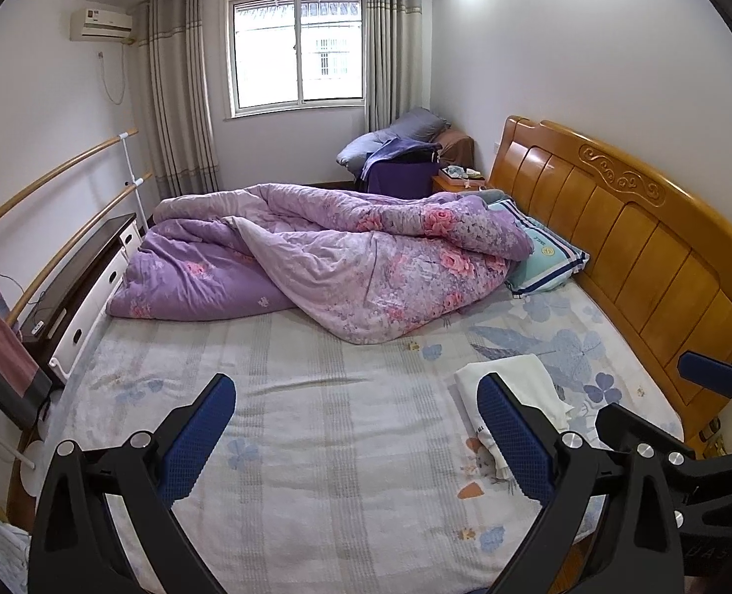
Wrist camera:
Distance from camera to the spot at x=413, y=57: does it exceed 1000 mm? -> Yep.
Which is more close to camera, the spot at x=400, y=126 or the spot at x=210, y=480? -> Closer: the spot at x=210, y=480
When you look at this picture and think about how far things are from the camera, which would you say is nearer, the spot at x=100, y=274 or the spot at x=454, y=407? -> The spot at x=454, y=407 is in front.
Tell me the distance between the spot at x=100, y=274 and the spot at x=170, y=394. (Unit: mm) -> Close to 1541 mm.
